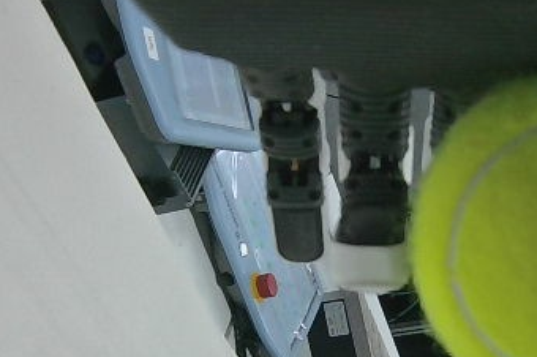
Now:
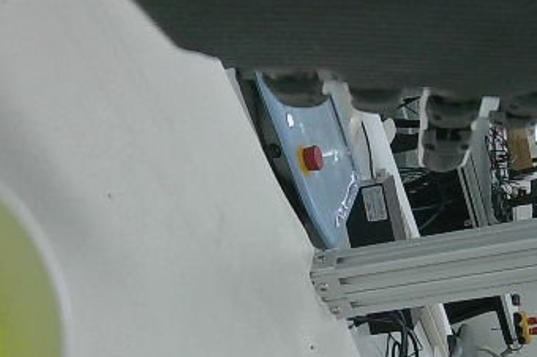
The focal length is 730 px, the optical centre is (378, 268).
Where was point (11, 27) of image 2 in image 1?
out of view
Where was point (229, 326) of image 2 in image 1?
out of view
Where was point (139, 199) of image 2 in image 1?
out of view
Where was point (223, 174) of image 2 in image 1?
[154, 334]
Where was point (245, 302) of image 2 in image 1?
out of view
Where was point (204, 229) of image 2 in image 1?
out of view
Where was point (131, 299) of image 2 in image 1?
out of view
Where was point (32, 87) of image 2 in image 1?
out of view
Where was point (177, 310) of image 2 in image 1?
out of view
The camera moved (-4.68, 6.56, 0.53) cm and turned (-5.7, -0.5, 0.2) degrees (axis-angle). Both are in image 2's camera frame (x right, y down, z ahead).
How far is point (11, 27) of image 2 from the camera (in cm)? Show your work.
In image 1: out of view, so can't triangulate
Estimated depth ≈ 35.2 cm
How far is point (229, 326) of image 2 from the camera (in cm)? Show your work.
In image 1: out of view, so can't triangulate
Estimated depth ≈ 52.0 cm
